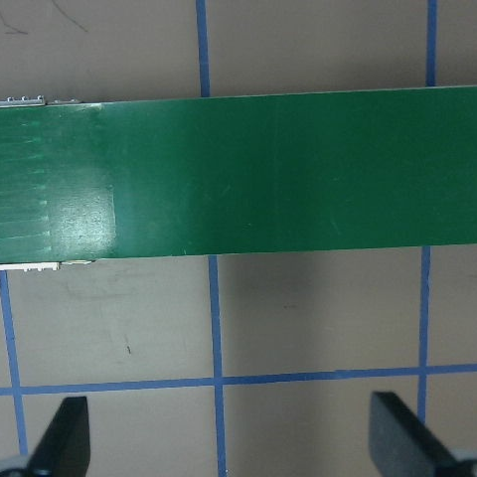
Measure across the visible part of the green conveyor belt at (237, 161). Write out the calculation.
Actual span: about 14.7 cm
Endpoints: (235, 97), (242, 252)
Span in the image = sqrt((242 - 235)^2 + (252 - 97)^2) = 155 px
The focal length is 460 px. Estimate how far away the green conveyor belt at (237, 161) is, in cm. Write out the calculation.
Depth = focal length * actual span / span in the image = 460 * 14.7 / 155 = 43.6 cm
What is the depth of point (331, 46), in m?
0.48
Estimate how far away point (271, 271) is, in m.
0.52
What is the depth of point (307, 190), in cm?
44.0
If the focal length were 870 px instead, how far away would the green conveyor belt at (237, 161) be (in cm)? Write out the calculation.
Depth = focal length * actual span / span in the image = 870 * 14.7 / 155 = 82.5 cm
